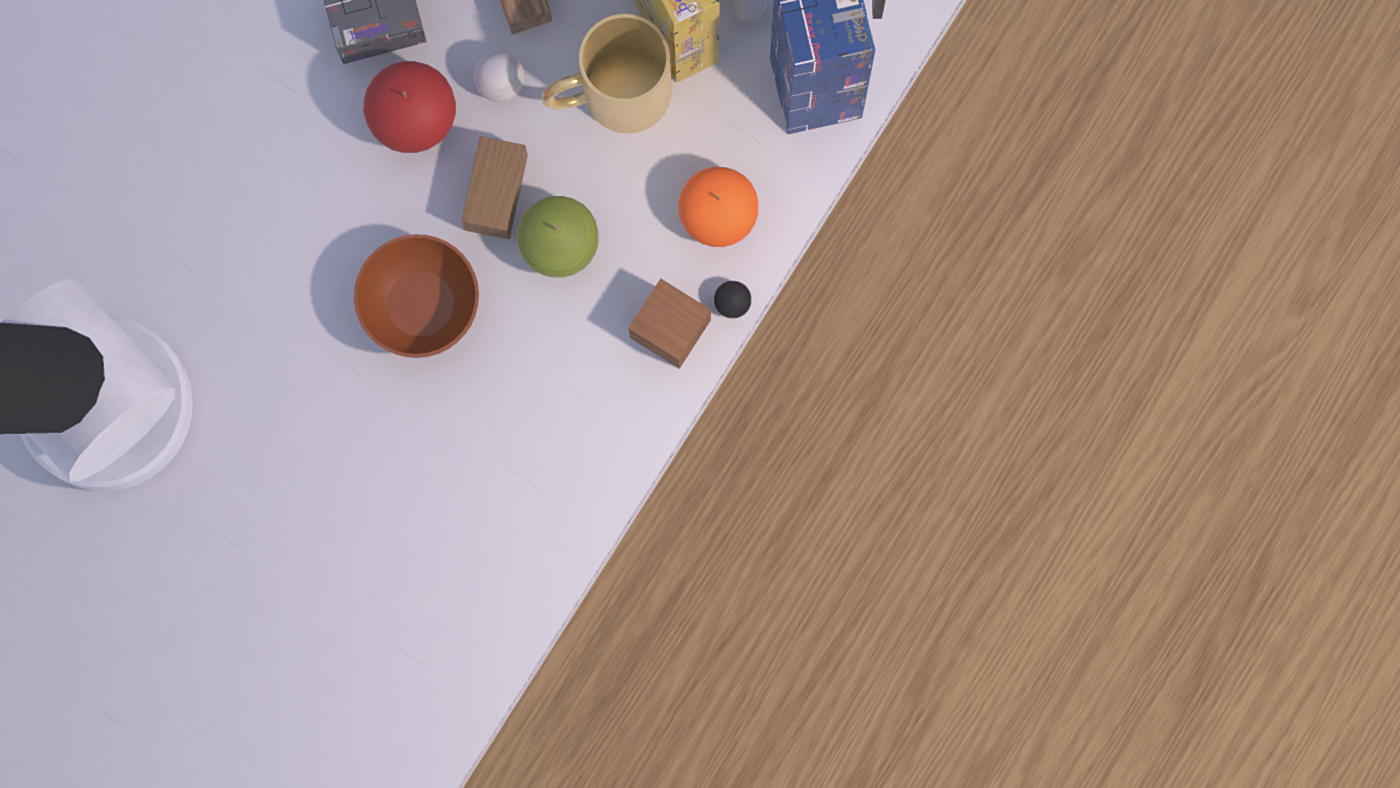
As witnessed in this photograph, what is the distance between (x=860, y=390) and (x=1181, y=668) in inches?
17.57

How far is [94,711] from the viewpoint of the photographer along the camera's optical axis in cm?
256.5

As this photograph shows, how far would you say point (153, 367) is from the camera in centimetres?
246.0

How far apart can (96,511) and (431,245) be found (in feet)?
1.172

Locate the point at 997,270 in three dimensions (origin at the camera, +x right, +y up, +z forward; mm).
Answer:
(319, 132, 3319)

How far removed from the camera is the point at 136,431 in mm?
2482

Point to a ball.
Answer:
(499, 76)

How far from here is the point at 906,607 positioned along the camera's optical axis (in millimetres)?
3264

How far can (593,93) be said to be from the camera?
2.543 meters

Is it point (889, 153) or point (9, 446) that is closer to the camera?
point (9, 446)

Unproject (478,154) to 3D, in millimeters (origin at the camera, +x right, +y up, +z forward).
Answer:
(-186, 201, 2597)

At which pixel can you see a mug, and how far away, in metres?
(620, 75), 2.641 metres

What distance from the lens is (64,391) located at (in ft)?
7.661

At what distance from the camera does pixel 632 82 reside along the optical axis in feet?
8.663

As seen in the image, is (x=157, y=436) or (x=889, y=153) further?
(x=889, y=153)

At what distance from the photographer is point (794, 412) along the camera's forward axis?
3.297 m

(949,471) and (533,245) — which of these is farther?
(949,471)

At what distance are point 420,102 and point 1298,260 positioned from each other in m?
1.154

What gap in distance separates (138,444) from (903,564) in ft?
3.250
